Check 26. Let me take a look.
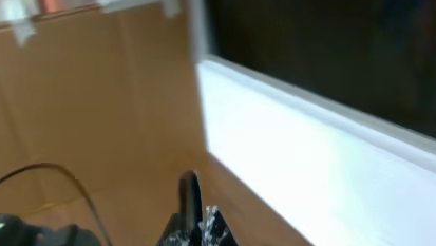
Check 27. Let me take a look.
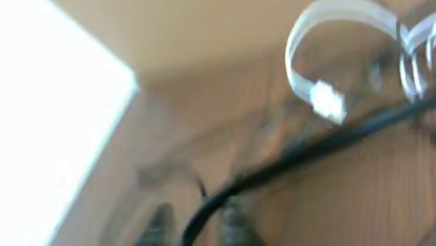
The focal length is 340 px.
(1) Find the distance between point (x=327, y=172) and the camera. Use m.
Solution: About 0.275 metres.
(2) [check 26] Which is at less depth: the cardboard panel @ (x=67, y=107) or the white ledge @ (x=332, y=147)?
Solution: The white ledge.
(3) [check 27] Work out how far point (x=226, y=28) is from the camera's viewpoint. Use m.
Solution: About 0.431 metres.
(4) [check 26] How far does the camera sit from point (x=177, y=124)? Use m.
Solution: About 1.233 metres.
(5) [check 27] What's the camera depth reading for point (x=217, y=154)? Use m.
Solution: About 0.361 metres.
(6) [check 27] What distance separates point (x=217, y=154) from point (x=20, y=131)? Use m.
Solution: About 0.285 metres.
